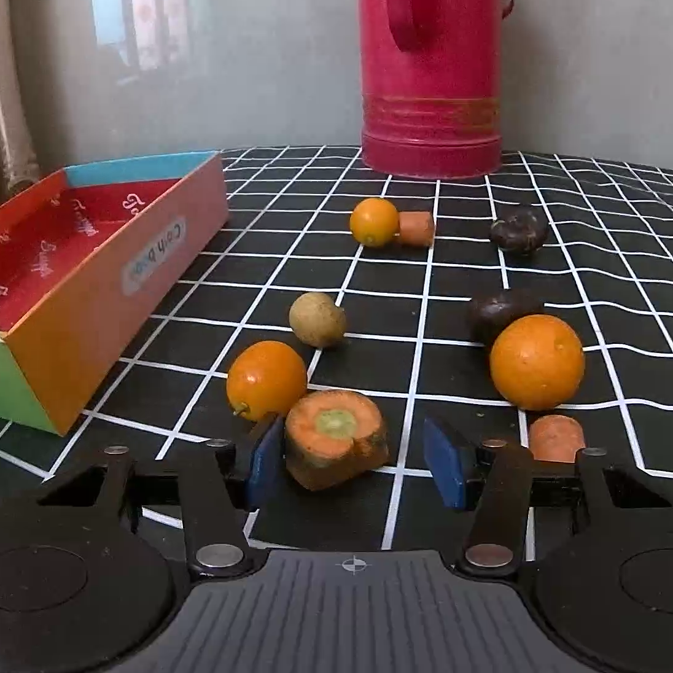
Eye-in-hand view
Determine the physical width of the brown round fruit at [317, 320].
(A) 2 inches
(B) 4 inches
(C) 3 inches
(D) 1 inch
(D)
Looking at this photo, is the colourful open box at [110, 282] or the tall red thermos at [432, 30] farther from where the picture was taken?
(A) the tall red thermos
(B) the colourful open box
(A)
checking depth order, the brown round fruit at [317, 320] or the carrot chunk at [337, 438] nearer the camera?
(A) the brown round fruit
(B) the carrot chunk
(B)
